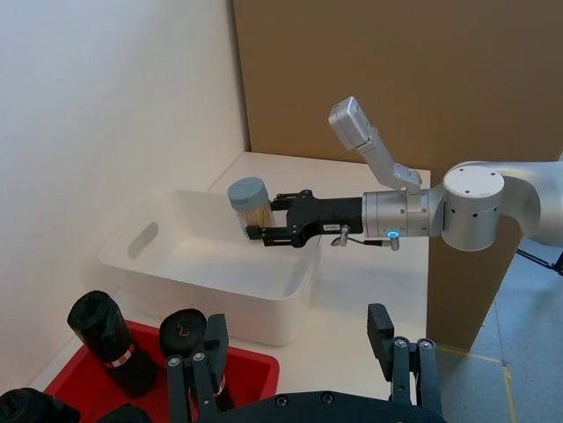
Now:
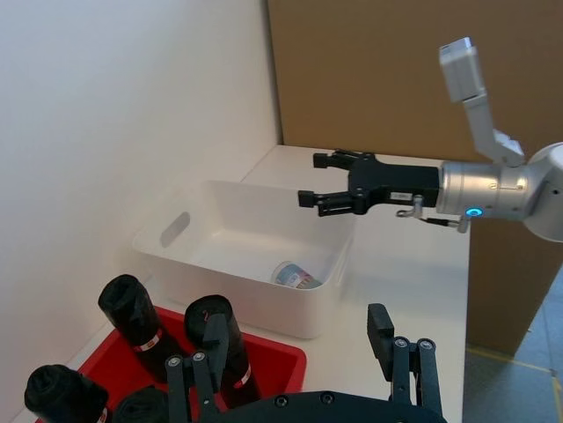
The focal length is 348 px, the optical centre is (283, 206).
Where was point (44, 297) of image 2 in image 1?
[4, 317]
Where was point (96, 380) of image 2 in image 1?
[66, 401]
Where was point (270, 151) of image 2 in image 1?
[238, 157]
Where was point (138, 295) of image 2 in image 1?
[110, 311]
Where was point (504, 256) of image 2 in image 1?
[460, 257]
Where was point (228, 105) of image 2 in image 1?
[195, 114]
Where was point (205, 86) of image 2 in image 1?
[172, 96]
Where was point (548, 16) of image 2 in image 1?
[492, 39]
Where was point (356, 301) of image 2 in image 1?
[324, 308]
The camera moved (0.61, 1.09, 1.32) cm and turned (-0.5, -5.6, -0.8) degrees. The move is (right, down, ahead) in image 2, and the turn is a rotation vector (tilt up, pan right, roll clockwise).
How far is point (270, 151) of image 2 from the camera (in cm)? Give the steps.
Match in image 1: (238, 157)
Lens distortion: small
Without the rotation = (238, 157) rotated by (0.5, 5.6, 0.8) degrees = (273, 154)
Parallax in x = 273 − 270 = 3 px, too small to triangulate
Depth ≈ 94.3 cm
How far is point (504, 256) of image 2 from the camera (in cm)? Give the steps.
Match in image 1: (460, 257)
Lens distortion: small
Without the rotation = (460, 257) rotated by (0.5, 5.6, 0.8) degrees = (504, 260)
Parallax in y = 260 − 256 = 4 px, too small to triangulate
Depth ≈ 87.3 cm
